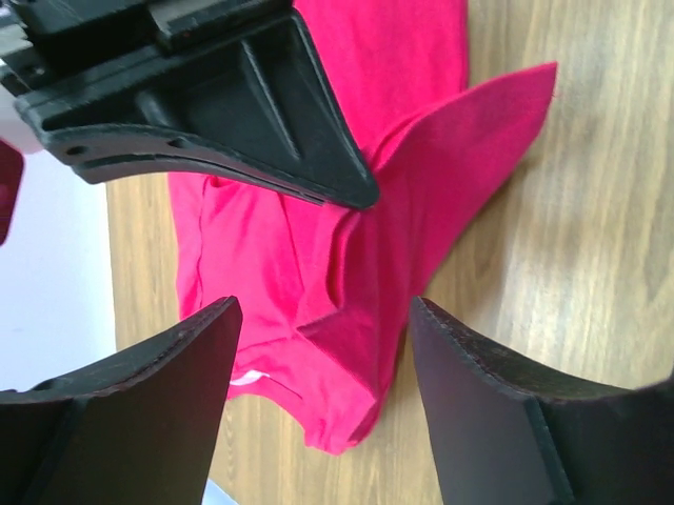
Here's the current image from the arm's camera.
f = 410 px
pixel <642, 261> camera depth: 8.5 inches
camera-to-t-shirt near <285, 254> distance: 15.0 inches
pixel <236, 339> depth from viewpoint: 5.6 inches
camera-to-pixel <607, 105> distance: 8.5 inches
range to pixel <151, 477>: 3.1 inches
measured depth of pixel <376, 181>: 6.5 inches
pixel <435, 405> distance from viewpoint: 4.2 inches
